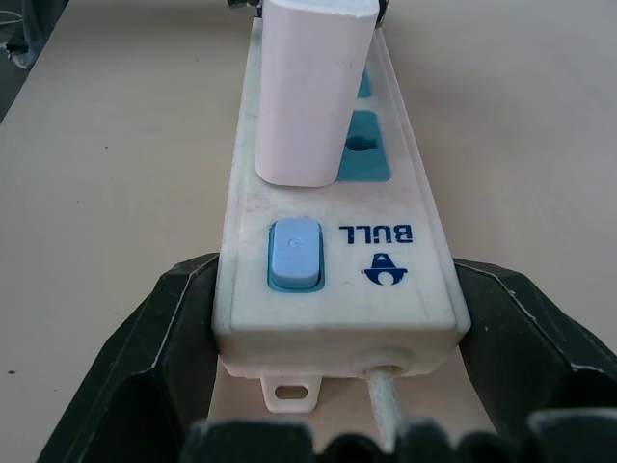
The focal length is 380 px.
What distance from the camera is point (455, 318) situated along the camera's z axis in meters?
0.079

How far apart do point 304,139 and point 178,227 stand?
6.7 centimetres

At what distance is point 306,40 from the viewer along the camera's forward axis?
0.251ft

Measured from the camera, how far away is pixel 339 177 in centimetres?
10.5

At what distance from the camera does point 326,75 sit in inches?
3.21

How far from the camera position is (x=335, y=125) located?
3.56 inches

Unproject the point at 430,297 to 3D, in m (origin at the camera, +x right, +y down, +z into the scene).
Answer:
(0.027, 0.014, 0.082)

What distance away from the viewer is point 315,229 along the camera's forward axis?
90 mm

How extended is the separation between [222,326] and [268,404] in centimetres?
3.5

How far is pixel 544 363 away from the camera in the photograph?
2.46 inches

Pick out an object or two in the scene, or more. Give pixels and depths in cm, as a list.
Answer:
- power strip (337, 289): 8.4 cm

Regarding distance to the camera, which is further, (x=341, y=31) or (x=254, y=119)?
(x=254, y=119)

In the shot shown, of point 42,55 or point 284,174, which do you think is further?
point 42,55

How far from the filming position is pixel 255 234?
0.304 ft

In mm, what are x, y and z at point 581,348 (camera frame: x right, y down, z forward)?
(45, 19, 60)

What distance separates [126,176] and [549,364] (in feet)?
0.487

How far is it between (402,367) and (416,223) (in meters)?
0.035

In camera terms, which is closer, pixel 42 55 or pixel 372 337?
pixel 372 337
